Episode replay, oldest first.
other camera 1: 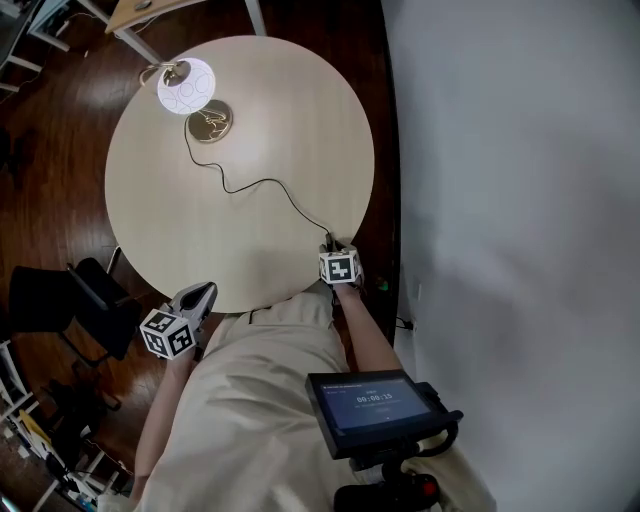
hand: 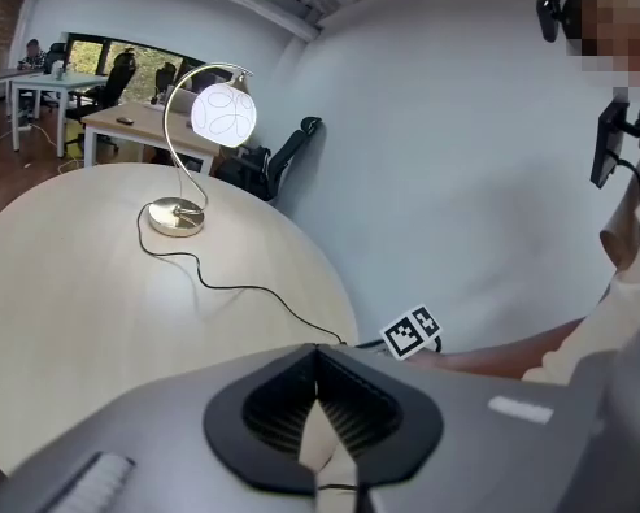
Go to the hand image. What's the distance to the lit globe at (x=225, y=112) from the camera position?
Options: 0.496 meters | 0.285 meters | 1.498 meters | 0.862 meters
0.285 meters
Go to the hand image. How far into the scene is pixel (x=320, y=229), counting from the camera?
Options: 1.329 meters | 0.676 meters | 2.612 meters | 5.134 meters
1.329 meters
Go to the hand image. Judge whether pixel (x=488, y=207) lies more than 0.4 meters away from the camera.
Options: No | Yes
Yes
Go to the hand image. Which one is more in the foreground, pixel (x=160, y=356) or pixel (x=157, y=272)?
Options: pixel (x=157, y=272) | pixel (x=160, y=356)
pixel (x=160, y=356)
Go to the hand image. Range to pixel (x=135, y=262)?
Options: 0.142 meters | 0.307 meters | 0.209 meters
0.307 meters
